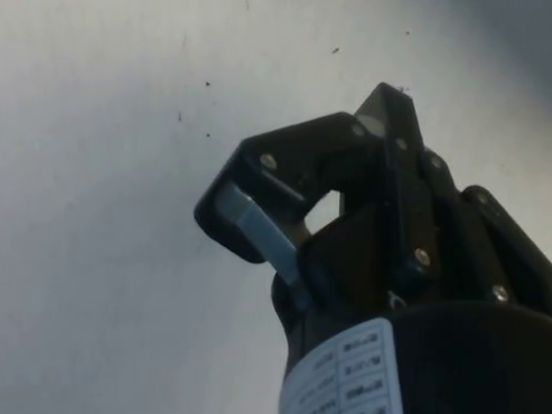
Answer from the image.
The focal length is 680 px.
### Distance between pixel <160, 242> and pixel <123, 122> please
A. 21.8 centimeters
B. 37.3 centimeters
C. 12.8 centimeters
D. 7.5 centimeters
D

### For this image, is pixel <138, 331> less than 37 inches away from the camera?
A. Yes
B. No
A

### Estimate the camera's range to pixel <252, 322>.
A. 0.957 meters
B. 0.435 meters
B

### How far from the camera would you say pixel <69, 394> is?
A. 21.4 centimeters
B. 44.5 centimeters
B

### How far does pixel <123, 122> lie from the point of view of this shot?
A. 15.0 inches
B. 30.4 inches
A

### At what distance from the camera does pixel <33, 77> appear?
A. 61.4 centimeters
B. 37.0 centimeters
B

